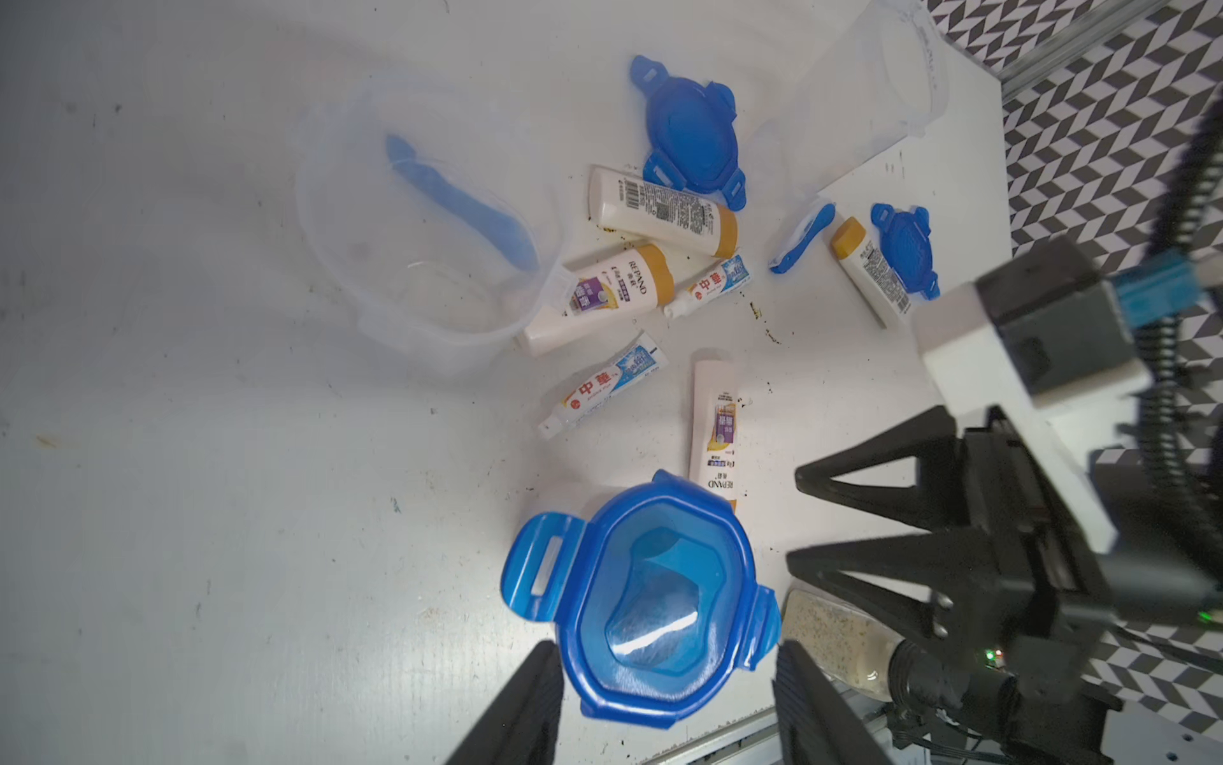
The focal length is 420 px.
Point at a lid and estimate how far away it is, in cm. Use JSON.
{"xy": [647, 591], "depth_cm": 16.6}
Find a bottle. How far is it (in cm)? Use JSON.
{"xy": [643, 208], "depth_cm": 31.1}
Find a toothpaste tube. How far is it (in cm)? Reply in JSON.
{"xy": [643, 359], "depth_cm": 31.9}
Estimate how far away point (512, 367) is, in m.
0.286
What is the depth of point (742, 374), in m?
0.378
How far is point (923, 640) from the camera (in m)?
0.174
